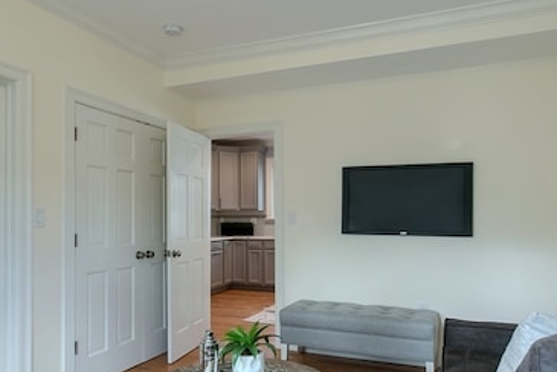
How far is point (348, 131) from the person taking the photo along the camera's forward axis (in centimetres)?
409

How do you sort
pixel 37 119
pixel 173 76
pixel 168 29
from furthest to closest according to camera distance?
1. pixel 173 76
2. pixel 168 29
3. pixel 37 119

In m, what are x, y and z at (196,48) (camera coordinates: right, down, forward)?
(-0.66, -1.09, 3.75)

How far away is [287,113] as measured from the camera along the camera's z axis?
4.30 metres

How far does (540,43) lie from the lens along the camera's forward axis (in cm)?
328

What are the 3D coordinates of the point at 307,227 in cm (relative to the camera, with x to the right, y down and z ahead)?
(26, 39, 417)

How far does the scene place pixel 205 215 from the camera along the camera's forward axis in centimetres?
434

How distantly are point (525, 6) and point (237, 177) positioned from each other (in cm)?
552

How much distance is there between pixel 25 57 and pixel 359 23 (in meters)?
2.19

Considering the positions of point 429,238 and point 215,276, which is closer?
point 429,238

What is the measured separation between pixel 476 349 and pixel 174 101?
3.21 meters

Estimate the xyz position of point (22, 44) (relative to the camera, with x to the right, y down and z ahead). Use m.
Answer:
(-1.52, -0.83, 2.77)

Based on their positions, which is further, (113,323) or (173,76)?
(173,76)

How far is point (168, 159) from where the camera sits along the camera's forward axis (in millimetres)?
3775

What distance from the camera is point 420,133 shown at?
3.87m

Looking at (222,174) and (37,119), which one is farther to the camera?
(222,174)

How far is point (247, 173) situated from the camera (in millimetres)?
7946

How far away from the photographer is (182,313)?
384 cm

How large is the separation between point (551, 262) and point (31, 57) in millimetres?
3852

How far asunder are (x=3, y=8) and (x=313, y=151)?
2518 mm

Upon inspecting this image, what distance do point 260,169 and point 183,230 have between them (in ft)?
13.3

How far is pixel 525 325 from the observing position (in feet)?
6.14

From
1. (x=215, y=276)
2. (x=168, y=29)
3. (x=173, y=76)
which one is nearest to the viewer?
(x=168, y=29)
